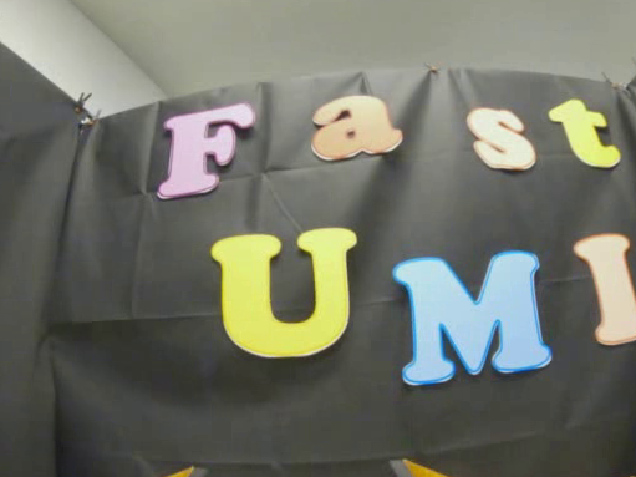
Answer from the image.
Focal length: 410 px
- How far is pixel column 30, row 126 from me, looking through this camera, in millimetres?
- 1027 mm
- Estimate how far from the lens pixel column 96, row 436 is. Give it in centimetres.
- 82.1 cm
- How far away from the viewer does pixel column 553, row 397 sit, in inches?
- 28.9 in
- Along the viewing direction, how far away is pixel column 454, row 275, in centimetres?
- 88.6 cm
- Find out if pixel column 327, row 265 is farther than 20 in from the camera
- yes
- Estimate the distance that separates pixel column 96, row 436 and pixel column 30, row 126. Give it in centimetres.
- 112.9 cm
